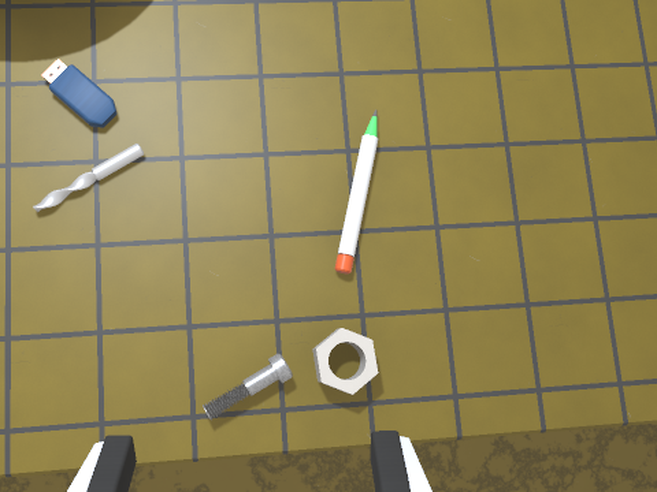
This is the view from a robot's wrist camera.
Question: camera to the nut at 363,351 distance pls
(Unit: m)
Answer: 0.370

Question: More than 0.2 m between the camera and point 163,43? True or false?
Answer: True

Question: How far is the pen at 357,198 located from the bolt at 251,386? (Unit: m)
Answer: 0.124

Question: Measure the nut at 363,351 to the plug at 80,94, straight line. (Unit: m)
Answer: 0.221

